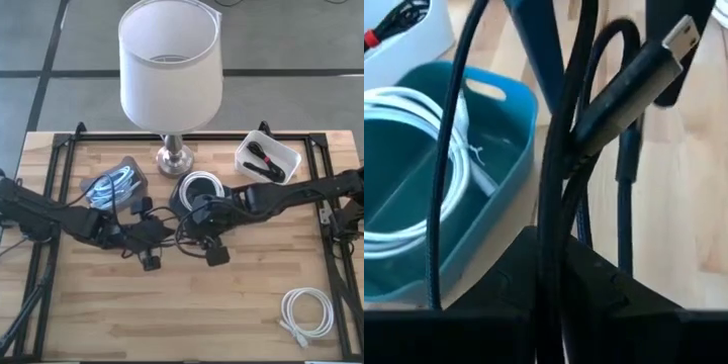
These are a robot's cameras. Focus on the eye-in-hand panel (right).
gripper line to the metal plug at x=682, y=37, vertical (wrist cam): Up by 6.3 centimeters.
lateral correction for the metal plug at x=682, y=37: Right.
